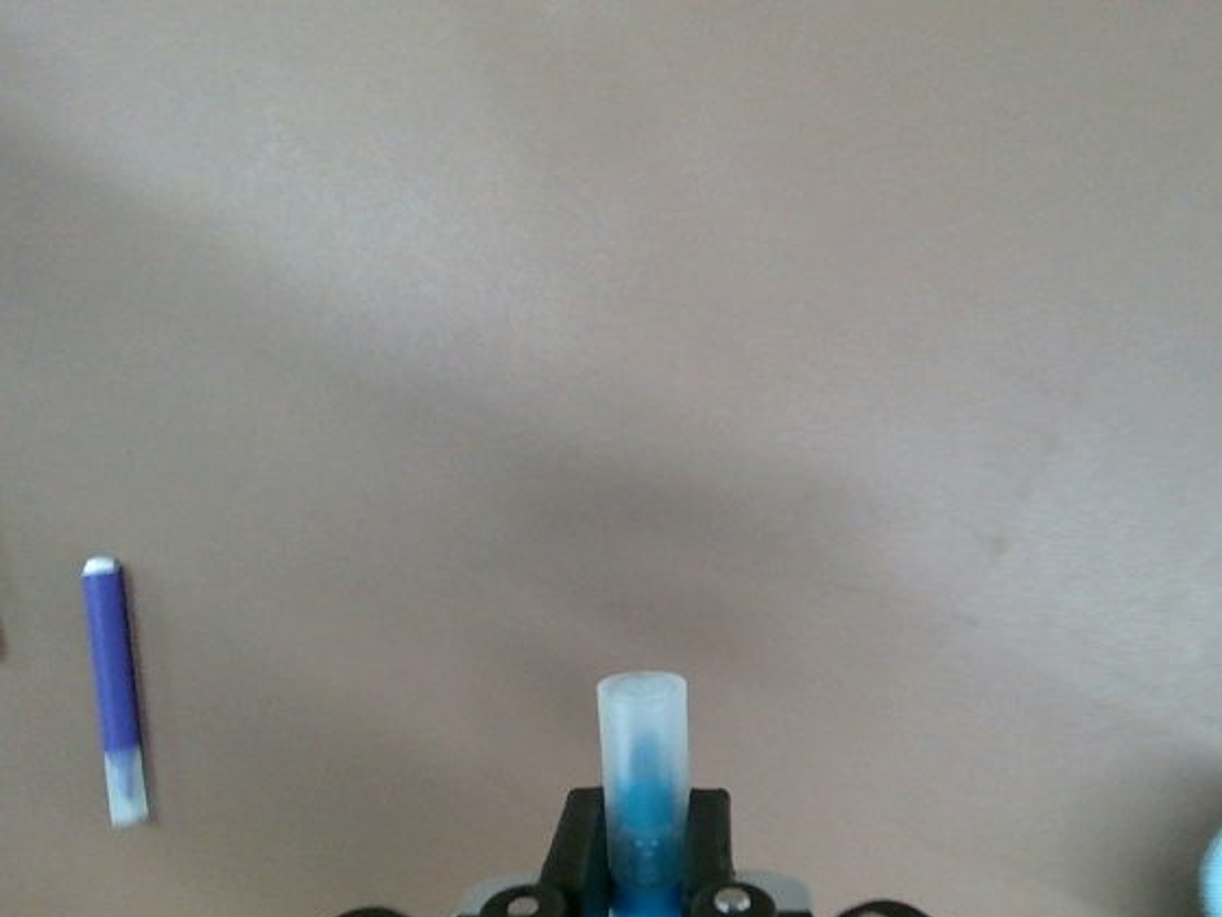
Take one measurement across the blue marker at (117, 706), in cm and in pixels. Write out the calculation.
Actual size ≈ 13.6 cm
Edge pixels: (100, 557), (131, 823)
Size in the image = √((131 - 100)² + (823 - 557)²) = 268 px
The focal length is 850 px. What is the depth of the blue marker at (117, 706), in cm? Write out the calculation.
Distance from the camera = focal length · actual size / size in the image = 850 · 13.6 / 268 = 43.1 cm
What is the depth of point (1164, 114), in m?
0.335
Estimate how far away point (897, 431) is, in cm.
35.8
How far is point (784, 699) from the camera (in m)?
0.370
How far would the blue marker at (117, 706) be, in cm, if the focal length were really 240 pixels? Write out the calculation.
Distance from the camera = focal length · actual size / size in the image = 240 · 13.6 / 268 = 12.2 cm
